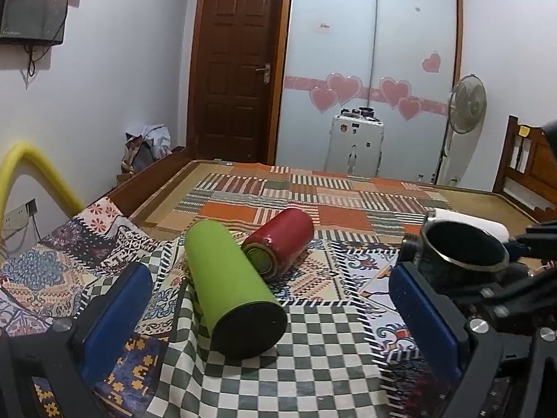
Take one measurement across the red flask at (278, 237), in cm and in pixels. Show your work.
Real size ≈ 5.7 cm
Opposite edges: (267, 222), (295, 259)
Size in pixels = √((295 - 267)² + (259 - 222)²) = 46 px
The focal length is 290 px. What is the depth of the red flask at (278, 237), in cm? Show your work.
Distance = focal length × real size / size in pixels = 290 × 5.7 / 46 = 35.9 cm
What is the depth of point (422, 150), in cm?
221.4
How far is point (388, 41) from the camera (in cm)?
196.4
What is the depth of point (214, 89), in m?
2.78
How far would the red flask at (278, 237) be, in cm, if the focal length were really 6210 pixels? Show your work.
Distance = focal length × real size / size in pixels = 6210 × 5.7 / 46 = 769.5 cm
